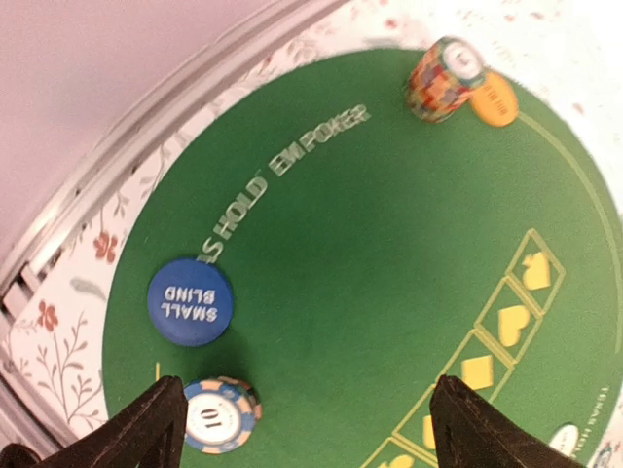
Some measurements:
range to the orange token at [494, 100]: 22.0 centimeters
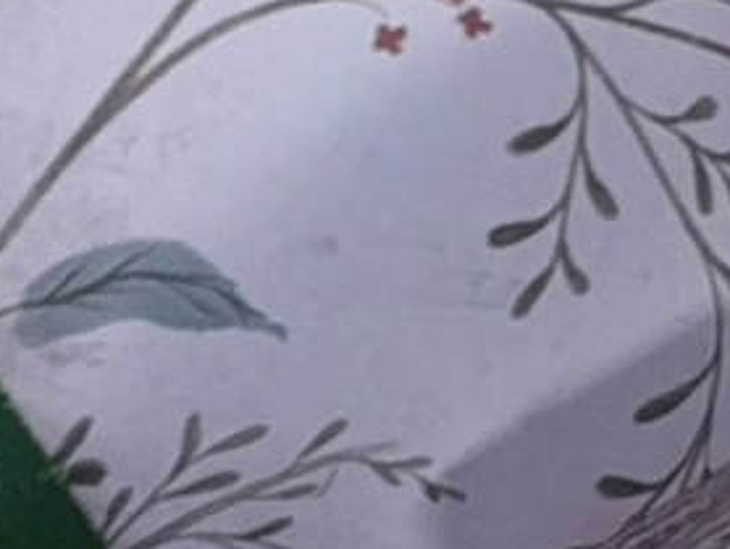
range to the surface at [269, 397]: 9.2 centimeters
